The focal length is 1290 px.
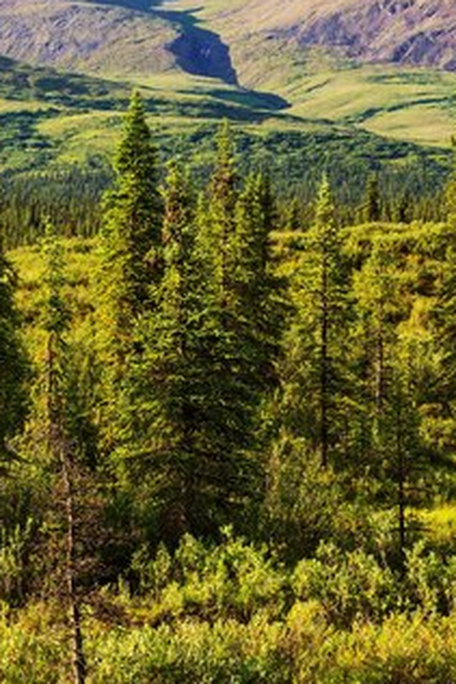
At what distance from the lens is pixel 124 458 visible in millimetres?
41594

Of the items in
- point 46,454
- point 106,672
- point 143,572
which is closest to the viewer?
point 106,672

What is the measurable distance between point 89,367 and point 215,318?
1634cm

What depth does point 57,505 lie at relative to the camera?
104 ft

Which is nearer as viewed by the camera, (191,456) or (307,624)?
(307,624)

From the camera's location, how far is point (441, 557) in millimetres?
39981

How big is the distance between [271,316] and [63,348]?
442 inches

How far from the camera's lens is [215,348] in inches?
1644

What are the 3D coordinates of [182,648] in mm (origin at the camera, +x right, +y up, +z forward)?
(-1034, -6994, 29308)

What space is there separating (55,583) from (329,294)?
23173 millimetres

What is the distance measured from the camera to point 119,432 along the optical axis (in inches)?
1683

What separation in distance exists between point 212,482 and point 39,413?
12.6 m

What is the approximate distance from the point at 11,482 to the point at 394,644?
16056 mm

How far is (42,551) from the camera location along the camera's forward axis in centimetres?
3769

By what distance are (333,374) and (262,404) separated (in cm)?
337

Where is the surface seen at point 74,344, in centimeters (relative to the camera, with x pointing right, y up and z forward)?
(-776, -12, 6550)

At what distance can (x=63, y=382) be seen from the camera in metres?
52.1

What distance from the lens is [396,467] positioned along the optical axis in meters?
40.7

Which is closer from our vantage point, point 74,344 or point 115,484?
point 115,484

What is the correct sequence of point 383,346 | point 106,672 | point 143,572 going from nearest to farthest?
point 106,672
point 143,572
point 383,346

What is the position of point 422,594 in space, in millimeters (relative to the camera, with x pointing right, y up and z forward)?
(5464, -7105, 36080)

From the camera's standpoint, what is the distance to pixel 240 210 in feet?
229

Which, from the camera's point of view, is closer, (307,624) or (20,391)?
(307,624)
